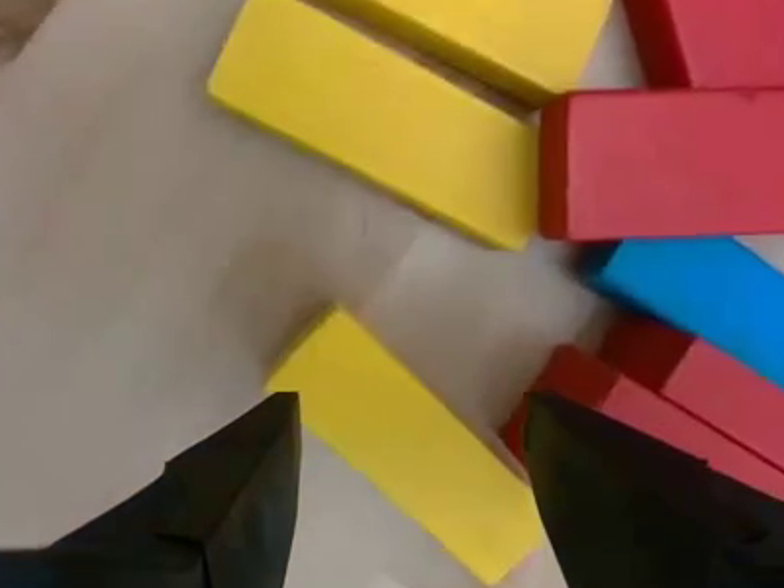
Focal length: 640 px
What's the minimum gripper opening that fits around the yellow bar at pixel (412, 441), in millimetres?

The yellow bar at pixel (412, 441) has a width of 24 mm.

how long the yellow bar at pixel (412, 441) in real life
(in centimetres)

In the real world, the longest dimension of the yellow bar at pixel (412, 441) is about 7.4 cm.

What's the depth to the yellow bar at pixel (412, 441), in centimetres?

Measured from the camera, the yellow bar at pixel (412, 441) is 14.3 cm away.

